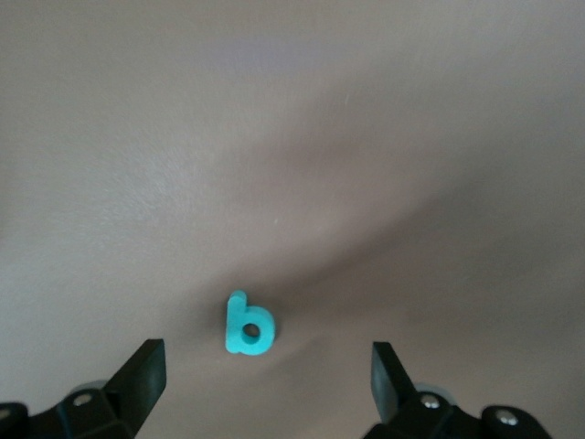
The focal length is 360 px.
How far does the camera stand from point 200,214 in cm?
18.1

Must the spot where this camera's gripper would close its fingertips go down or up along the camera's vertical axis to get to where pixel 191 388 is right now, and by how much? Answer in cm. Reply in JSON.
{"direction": "down", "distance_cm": 3.5}

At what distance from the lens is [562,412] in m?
0.196

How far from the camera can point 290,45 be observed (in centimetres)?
16.6

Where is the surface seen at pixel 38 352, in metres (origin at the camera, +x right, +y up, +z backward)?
(-0.144, -0.074, -0.197)

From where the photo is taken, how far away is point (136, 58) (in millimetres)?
168

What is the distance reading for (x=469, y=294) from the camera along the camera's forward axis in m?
0.185

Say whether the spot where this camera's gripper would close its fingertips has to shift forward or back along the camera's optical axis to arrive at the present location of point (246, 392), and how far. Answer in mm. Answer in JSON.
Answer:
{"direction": "forward", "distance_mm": 35}

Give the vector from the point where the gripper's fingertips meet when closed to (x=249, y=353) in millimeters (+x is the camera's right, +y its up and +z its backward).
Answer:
(-12, -8, -16)

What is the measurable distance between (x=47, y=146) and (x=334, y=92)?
0.480 feet

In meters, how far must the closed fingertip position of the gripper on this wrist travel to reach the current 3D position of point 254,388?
0.050

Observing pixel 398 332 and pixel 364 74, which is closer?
pixel 364 74

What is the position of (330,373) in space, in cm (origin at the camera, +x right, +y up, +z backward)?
(2.0, -8.5, -19.5)

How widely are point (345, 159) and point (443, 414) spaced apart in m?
0.115

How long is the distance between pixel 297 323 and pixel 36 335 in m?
0.146

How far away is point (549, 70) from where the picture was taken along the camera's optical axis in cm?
16.5

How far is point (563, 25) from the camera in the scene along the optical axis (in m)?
0.161

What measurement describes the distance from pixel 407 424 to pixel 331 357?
102 mm

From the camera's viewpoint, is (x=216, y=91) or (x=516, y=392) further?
(x=516, y=392)

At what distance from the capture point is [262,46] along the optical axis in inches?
6.53

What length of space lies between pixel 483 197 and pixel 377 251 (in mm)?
59

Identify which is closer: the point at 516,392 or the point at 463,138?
the point at 463,138

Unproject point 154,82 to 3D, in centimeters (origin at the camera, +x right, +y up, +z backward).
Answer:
(-6.8, 6.7, -17.0)

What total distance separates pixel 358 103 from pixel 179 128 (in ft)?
0.289

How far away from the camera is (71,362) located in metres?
0.198
